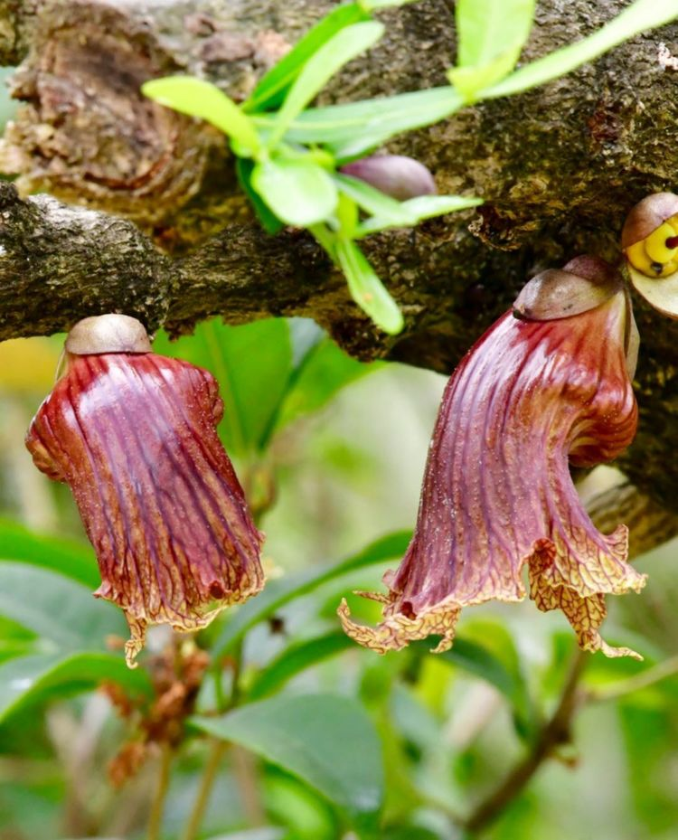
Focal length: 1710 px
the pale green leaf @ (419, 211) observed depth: 24.9 centimeters
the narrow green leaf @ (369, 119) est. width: 0.7 centimeters
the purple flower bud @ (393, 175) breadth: 0.7 centimeters
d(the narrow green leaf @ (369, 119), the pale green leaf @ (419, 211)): 1.5 centimeters
